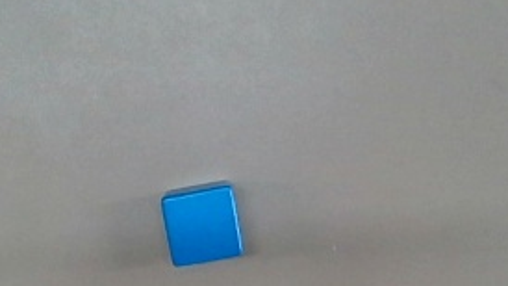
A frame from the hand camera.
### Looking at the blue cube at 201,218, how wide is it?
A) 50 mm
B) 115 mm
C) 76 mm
A) 50 mm

